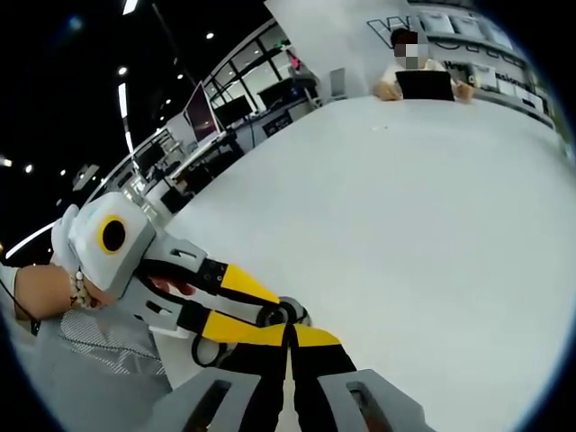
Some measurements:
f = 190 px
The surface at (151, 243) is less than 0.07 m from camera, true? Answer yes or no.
no
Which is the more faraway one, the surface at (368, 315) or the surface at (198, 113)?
the surface at (198, 113)
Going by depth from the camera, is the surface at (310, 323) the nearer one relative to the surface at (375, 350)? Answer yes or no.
no
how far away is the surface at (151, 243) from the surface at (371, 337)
approx. 0.198 m
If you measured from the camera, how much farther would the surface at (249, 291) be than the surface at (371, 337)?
approx. 0.028 m
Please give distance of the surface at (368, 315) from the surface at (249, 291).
approx. 0.094 m
